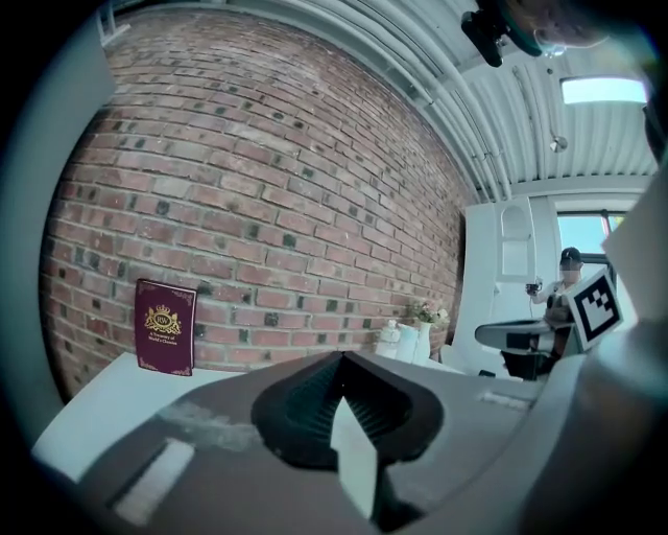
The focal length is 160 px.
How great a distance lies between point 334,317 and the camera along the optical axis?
20.86 inches

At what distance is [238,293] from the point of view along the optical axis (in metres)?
0.374

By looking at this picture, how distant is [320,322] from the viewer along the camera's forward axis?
19.81 inches

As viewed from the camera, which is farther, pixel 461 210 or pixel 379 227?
pixel 461 210

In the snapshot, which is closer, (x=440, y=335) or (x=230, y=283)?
(x=230, y=283)

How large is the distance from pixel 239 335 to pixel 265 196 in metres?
0.395

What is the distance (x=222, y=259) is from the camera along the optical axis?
13.80 inches

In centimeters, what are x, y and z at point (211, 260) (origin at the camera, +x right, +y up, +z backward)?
(-32.2, 2.5, -33.5)

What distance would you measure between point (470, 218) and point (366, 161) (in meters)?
1.091

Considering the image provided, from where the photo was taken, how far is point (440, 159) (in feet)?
3.288

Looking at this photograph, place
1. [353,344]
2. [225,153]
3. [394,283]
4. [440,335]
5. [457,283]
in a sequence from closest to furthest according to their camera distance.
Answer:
1. [225,153]
2. [353,344]
3. [394,283]
4. [440,335]
5. [457,283]

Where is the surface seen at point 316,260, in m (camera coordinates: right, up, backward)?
(-0.068, 0.031, -0.490)

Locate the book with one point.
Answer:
(165,327)

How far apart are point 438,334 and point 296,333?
1.034 m

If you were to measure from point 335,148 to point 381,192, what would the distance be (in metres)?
0.263

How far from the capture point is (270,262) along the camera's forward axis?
41.7 centimetres

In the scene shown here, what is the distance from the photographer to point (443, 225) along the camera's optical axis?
95.3 centimetres

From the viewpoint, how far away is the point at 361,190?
1.884 feet
